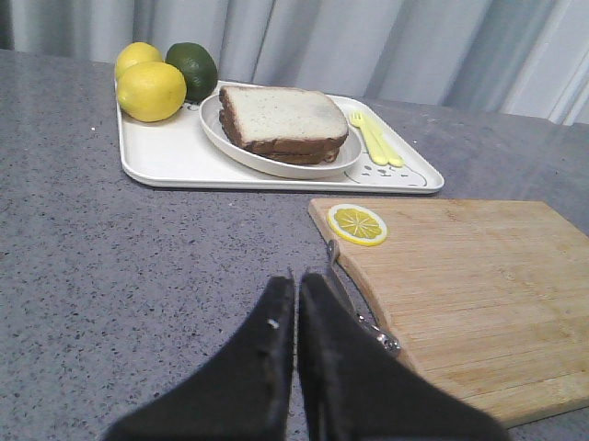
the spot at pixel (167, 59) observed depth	56.9 cm.
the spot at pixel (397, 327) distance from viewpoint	32.1 cm.
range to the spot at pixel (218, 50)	68.4 cm.
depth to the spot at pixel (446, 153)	68.0 cm.
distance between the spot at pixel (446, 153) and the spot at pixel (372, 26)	25.9 cm.
